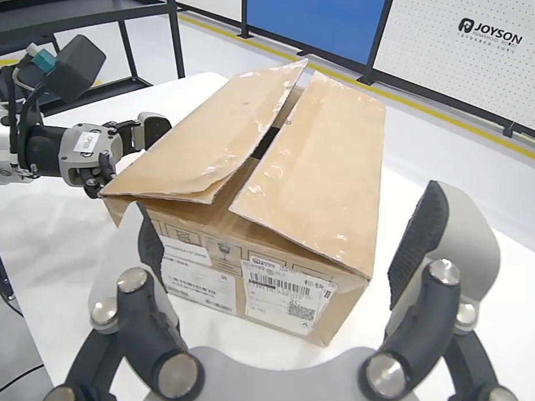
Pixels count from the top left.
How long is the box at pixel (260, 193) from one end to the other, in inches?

about 13.7 inches

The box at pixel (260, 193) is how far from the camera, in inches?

about 9.0 inches

